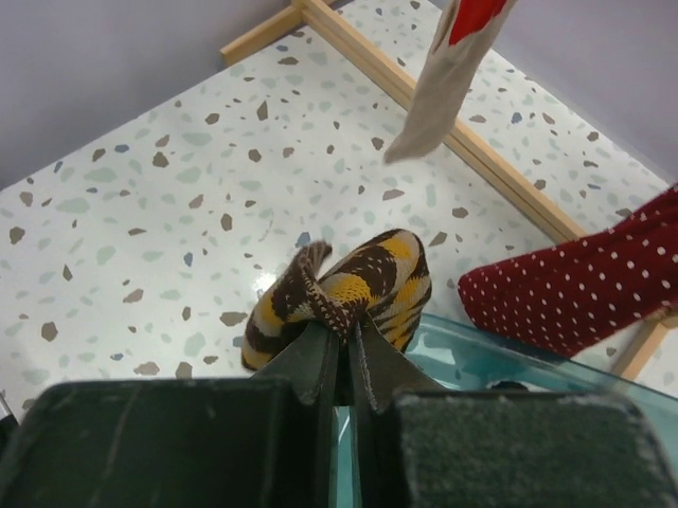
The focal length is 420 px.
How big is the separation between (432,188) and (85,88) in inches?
16.34

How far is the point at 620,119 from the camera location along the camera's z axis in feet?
1.78

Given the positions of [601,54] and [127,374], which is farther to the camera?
[601,54]

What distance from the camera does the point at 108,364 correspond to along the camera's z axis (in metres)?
0.39

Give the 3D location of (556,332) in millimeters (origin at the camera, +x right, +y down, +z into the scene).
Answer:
(141, 49, 279)

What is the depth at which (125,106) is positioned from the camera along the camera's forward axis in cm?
51.4

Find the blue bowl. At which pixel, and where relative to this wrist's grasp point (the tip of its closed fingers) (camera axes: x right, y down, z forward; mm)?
(487,349), offset (115, 55, 188)

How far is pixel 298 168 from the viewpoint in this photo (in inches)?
19.11

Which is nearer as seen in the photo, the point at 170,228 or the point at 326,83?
the point at 170,228

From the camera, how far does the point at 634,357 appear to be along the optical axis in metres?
0.41

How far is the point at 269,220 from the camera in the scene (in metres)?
0.46

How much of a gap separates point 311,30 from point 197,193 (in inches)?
11.70

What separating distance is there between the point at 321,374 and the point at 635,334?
1.549ft

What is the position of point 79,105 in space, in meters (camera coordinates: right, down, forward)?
(-0.311, -0.180, 0.478)

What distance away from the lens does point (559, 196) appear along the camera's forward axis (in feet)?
1.64

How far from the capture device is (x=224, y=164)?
48.0 centimetres

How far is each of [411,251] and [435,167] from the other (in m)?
0.38

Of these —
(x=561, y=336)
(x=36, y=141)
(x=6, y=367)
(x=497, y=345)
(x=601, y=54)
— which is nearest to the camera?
(x=561, y=336)
